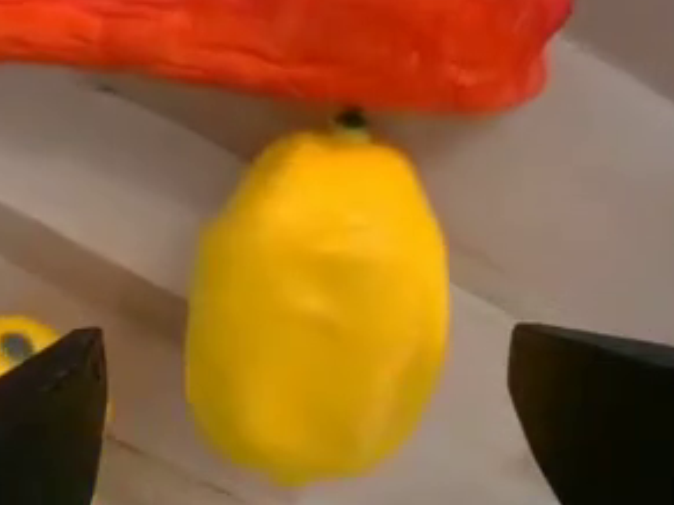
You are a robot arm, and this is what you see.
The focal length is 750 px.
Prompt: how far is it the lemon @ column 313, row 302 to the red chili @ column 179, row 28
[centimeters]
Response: About 5.0 centimeters.

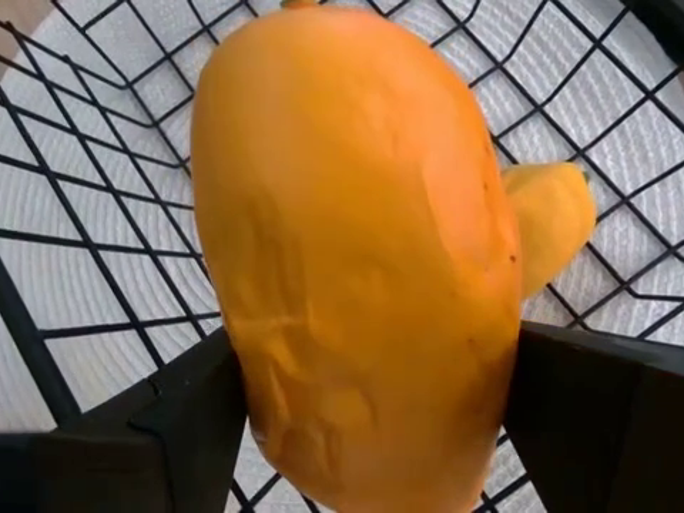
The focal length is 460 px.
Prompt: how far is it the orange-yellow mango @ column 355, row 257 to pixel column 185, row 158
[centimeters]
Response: About 18.7 centimeters.

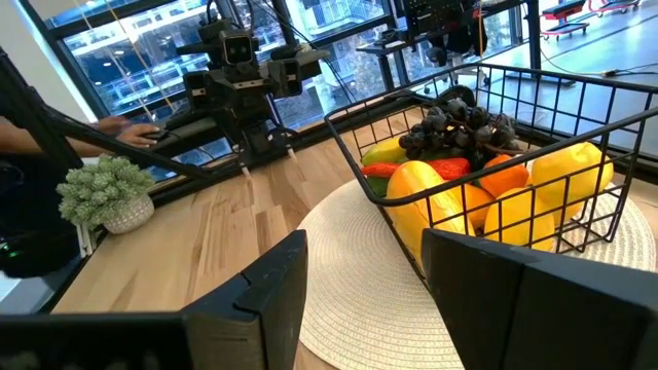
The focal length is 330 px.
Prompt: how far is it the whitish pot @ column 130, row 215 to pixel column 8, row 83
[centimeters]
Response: About 29.6 centimeters.

